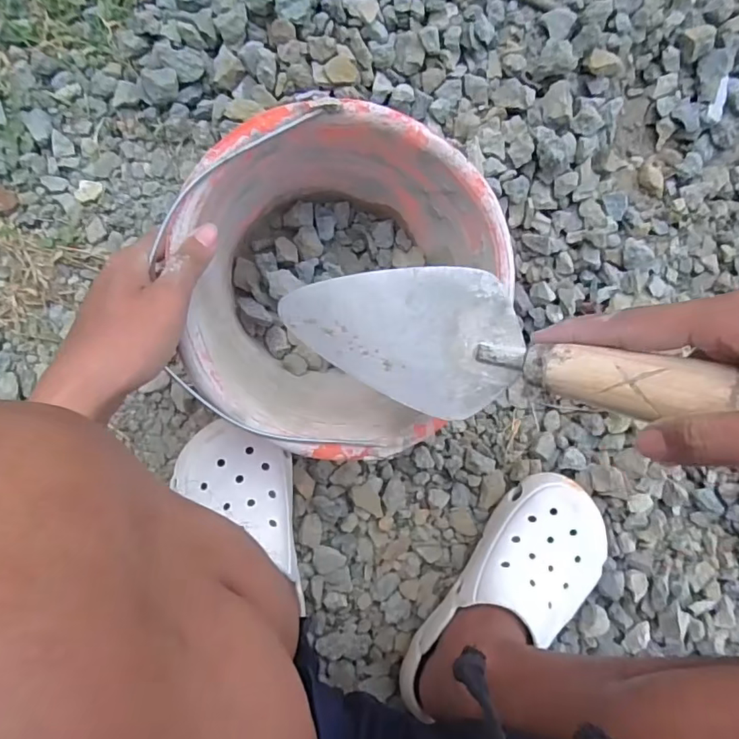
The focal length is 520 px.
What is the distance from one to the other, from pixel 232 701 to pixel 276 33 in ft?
1.728

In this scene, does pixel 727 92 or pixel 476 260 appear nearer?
pixel 476 260

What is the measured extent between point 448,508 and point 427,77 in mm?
435

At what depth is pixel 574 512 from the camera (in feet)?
1.606

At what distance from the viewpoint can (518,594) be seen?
459mm

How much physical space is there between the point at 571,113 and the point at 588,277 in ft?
0.509

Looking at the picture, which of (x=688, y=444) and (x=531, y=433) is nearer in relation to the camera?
(x=688, y=444)

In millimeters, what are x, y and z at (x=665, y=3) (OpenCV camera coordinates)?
(285, -353, 505)

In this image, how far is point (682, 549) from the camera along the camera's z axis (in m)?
0.551

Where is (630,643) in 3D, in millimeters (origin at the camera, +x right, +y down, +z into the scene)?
(260, 273, 523)

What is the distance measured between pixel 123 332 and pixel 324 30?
0.372m

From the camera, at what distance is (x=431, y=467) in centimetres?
56.1

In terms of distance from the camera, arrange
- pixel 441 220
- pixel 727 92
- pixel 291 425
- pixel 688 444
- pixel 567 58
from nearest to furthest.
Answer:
pixel 688 444
pixel 291 425
pixel 441 220
pixel 567 58
pixel 727 92

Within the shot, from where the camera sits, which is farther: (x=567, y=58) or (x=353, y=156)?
(x=567, y=58)

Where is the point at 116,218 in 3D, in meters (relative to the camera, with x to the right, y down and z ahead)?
(-0.242, -0.145, 0.501)

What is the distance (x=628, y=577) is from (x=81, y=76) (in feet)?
2.394

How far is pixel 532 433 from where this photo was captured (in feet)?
1.816

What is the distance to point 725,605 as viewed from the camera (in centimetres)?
52.9

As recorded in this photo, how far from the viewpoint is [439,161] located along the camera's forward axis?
372 millimetres

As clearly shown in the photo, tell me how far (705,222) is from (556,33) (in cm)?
24.7

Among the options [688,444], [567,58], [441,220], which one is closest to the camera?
[688,444]

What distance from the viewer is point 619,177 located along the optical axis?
546 mm

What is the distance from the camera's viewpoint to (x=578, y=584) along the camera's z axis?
1.609 ft
